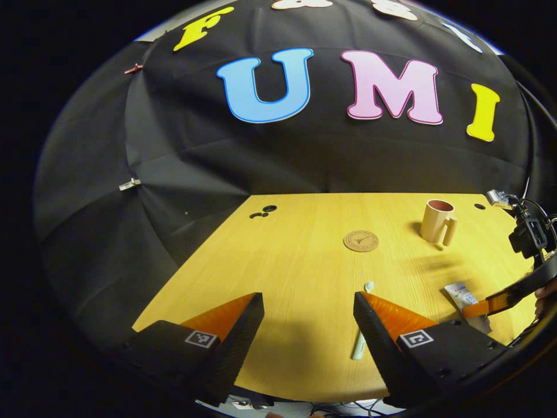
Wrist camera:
Would pixel (273, 301) be more than 15 centimetres from the camera in this shot?

yes

Next, the distance between pixel (228, 256) and pixel (371, 307). In cm, please. A rough figure will do.

39 centimetres

Tell me how far into the scene pixel (369, 317) sits, measured from the camera. In cm, please. A rough figure will do.

9 centimetres

How far is pixel (377, 255) from me, looking through this camera? In cm, please. A rough figure will do.

36 centimetres

Pixel (228, 256): more than 20 centimetres from the lens or not?

yes

Out of pixel (371, 307) and pixel (426, 161), which is closer in?

pixel (371, 307)

How far do you reckon pixel (273, 301) is from pixel (426, 161)? In cm, please. A rough figure will do.

71 centimetres

How much distance separates the camera from pixel (224, 291)? In cm, please. A rough figure will do.

33 centimetres

